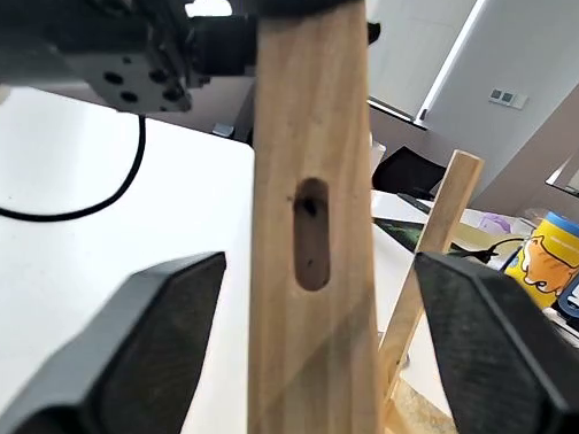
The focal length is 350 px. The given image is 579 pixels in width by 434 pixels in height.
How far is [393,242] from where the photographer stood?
0.763 metres

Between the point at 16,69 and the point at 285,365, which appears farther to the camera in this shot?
the point at 16,69

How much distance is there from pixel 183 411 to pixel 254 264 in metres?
0.040

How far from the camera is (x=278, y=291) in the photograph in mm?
91

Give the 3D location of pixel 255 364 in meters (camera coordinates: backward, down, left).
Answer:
(-0.087, 0.038, 0.009)

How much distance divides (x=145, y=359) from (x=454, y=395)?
0.236 feet

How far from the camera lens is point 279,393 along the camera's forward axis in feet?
0.277

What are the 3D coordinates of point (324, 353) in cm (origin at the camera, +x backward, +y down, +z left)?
(-8.6, 3.5, -0.9)

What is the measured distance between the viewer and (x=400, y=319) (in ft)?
0.867

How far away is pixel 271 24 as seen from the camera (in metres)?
0.119

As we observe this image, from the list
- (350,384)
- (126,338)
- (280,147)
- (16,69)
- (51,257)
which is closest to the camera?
(126,338)

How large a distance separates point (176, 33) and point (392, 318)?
234mm

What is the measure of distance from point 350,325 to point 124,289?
0.053 m

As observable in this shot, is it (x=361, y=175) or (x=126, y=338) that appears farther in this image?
(x=361, y=175)

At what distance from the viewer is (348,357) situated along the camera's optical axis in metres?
0.085

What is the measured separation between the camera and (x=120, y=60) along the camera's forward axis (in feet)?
0.372

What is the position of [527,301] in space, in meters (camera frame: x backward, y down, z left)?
(-0.064, 0.016, -0.046)

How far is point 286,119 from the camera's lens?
108mm

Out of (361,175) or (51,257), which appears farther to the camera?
(51,257)

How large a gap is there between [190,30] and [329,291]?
109mm

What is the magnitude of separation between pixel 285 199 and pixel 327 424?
0.060 metres

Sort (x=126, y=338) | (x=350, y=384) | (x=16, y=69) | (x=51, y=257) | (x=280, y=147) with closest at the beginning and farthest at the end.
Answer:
1. (x=126, y=338)
2. (x=350, y=384)
3. (x=280, y=147)
4. (x=16, y=69)
5. (x=51, y=257)

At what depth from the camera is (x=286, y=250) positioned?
9.4 centimetres
